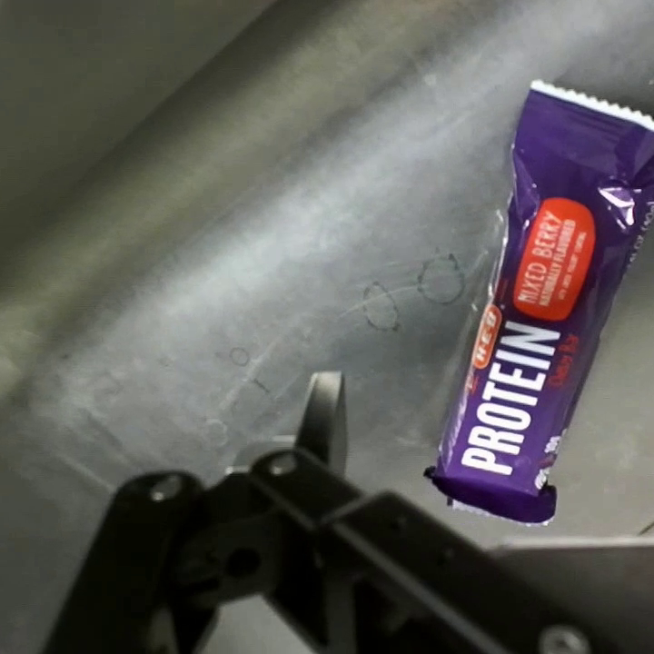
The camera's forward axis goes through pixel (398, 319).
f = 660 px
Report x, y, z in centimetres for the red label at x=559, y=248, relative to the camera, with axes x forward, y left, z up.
(19.3, -4.7, 2.1)

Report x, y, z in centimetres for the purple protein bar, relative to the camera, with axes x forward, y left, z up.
(18.2, -5.4, 4.6)

